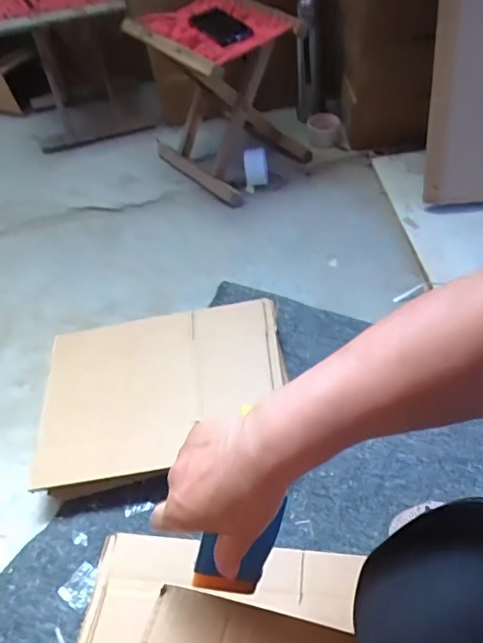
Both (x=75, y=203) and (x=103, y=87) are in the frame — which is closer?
(x=75, y=203)

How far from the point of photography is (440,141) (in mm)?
1093

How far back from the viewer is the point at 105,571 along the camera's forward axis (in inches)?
25.39

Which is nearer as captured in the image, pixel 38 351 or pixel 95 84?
pixel 38 351

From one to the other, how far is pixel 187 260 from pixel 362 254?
379 millimetres

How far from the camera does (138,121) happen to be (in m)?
1.552

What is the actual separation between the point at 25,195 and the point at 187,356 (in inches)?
31.88

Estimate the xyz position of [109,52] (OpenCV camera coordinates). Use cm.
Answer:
(-35.0, -71.6, 142.3)

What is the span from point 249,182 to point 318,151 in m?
0.219

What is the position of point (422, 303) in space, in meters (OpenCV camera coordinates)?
(0.115, -0.011, 0.304)

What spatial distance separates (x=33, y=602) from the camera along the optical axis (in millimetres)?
643

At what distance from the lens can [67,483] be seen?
0.718 metres

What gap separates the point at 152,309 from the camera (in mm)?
1052

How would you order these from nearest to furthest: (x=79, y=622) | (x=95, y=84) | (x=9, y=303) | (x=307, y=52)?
1. (x=79, y=622)
2. (x=9, y=303)
3. (x=307, y=52)
4. (x=95, y=84)

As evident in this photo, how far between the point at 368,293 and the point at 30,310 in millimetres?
696

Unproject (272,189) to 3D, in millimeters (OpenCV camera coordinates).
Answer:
(80, -325, 1255)

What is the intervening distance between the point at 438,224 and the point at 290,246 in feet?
1.052

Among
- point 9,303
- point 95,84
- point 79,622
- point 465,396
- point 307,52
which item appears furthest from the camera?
point 95,84

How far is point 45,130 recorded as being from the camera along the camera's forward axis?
152.0cm

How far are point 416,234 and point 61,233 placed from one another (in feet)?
2.717

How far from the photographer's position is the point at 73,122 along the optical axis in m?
1.545

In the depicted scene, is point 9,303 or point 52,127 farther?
point 52,127

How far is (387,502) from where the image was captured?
2.217 feet
